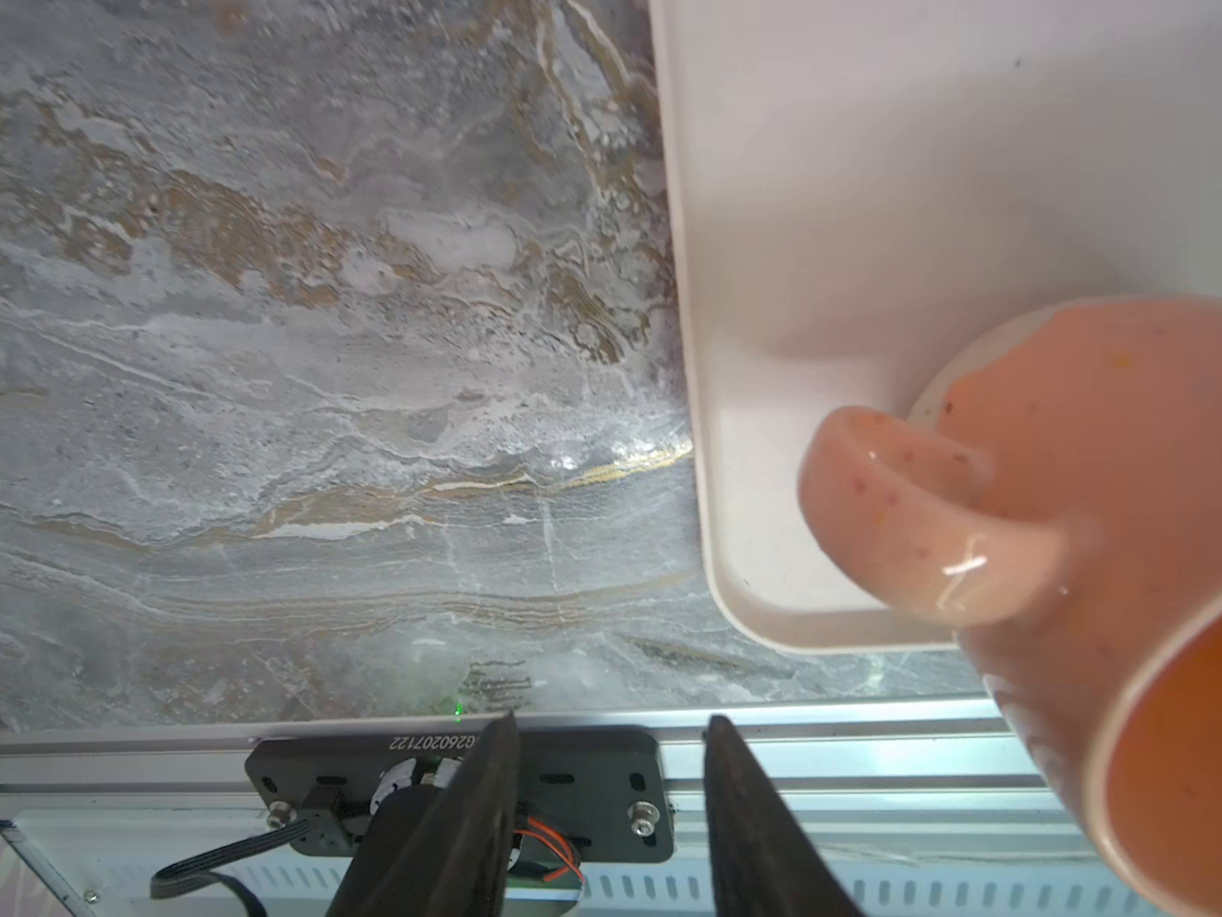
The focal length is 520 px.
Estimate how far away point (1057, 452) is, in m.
0.091
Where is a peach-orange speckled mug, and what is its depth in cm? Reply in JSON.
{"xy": [1101, 504], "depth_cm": 8.1}
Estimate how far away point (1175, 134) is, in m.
0.121
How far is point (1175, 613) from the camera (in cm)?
6.8
